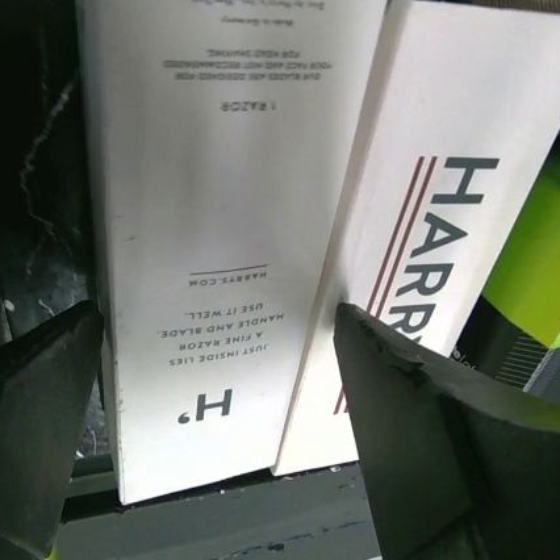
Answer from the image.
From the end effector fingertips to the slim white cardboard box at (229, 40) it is 79 mm.
